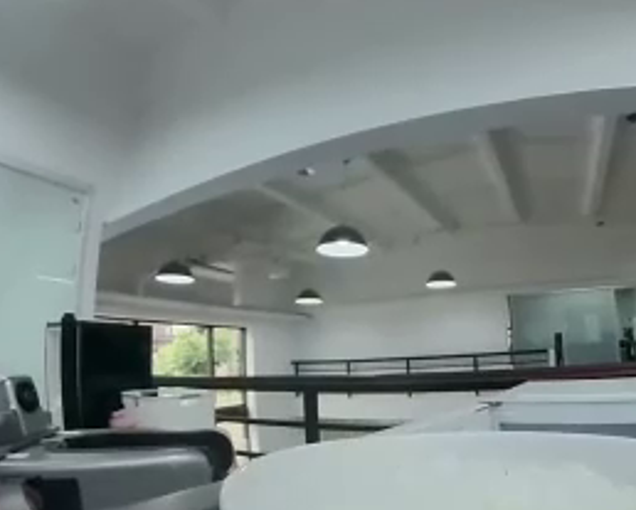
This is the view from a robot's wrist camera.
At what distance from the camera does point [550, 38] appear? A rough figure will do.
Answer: 1.4 meters
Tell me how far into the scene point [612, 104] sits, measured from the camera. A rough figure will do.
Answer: 1.2 meters
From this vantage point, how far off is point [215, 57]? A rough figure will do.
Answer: 2.7 meters
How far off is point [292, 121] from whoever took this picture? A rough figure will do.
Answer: 2.1 meters
